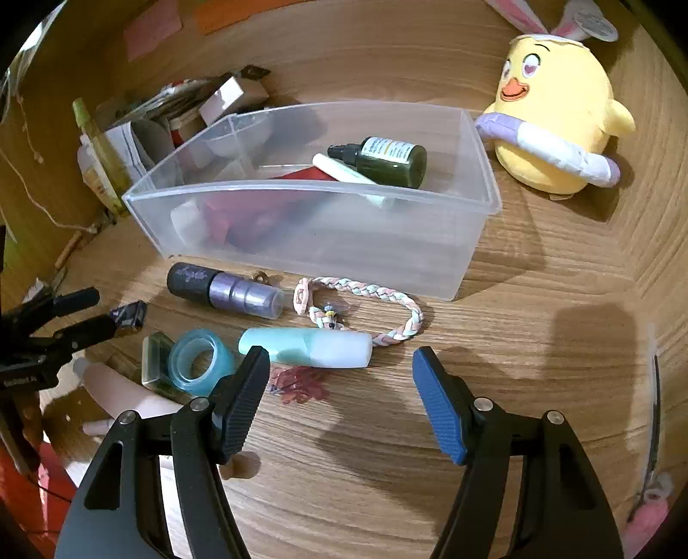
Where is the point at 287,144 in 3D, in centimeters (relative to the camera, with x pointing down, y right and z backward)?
(-15.6, -5.6, -26.0)

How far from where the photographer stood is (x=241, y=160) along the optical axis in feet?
0.916

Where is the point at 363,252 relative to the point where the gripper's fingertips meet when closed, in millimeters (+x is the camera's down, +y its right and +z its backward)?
(-54, 12, -10)

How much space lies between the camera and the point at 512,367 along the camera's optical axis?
11.8cm

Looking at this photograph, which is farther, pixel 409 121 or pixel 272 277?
pixel 409 121

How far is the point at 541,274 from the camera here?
151 millimetres

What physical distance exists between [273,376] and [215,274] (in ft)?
0.244

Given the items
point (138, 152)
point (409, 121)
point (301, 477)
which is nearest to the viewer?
point (301, 477)

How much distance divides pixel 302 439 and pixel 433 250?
11.2 cm

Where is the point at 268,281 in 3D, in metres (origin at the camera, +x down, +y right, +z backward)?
(-0.003, -0.049, -0.181)

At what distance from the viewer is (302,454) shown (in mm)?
109

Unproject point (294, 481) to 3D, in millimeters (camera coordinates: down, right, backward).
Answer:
(93, -21, -101)

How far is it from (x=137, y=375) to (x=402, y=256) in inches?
7.43

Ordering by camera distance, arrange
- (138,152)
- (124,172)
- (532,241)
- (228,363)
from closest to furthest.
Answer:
1. (228,363)
2. (532,241)
3. (138,152)
4. (124,172)

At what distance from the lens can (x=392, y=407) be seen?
119 mm

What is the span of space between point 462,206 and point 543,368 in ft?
0.345

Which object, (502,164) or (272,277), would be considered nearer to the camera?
(272,277)

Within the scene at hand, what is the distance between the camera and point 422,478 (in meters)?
0.094

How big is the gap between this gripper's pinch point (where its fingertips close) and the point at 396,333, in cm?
3.4

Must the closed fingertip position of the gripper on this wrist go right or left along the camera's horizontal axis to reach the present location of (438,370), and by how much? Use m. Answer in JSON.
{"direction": "right", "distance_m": 0.036}

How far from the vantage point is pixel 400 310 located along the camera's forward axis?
0.501 feet

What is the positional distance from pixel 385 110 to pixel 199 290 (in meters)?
0.214

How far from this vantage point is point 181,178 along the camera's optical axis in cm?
20.8

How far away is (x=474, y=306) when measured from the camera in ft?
0.478

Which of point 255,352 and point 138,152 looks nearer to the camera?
point 255,352

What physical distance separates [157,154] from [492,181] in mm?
372

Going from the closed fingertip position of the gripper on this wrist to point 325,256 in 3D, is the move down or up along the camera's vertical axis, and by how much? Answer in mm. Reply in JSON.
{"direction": "up", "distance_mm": 54}
